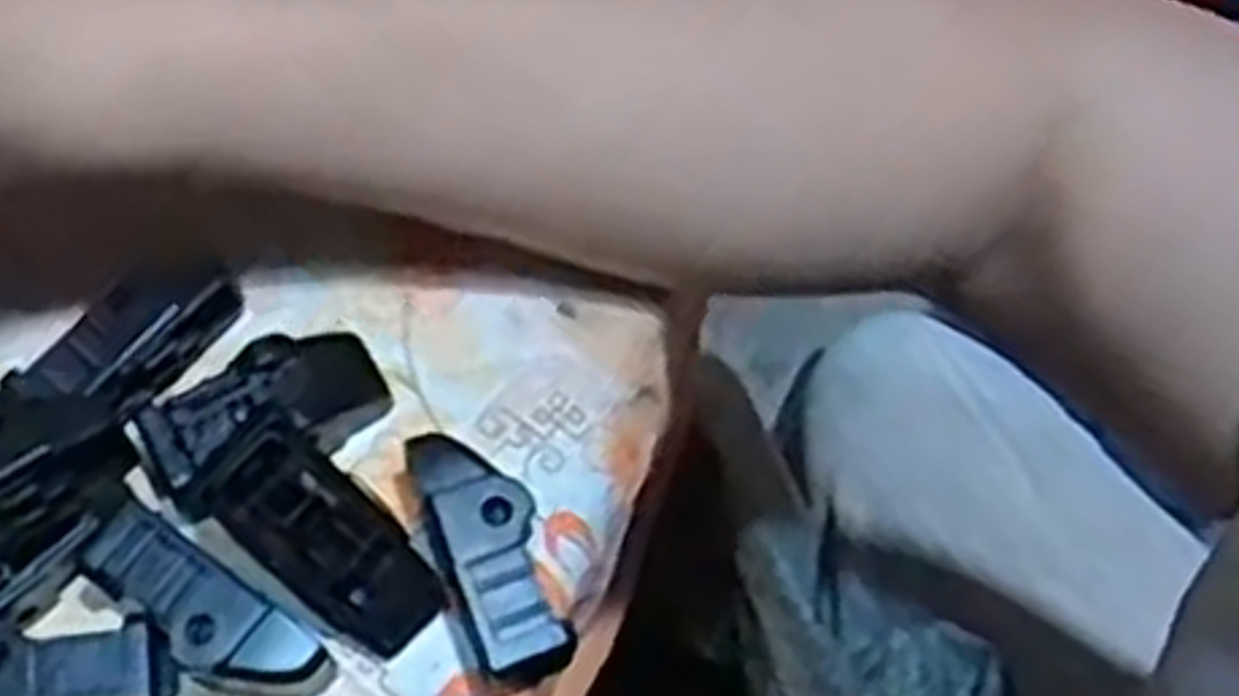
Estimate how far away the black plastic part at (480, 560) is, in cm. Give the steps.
Edges: (444, 435), (524, 688)
Real span ≈ 5.1 cm
Apparent span = sqrt((524 - 444)^2 + (688 - 435)^2) = 265 px
Focal length ≈ 1660 px
Distance from the camera = focal length * real span / apparent span = 1660 * 5.1 / 265 = 31.9 cm
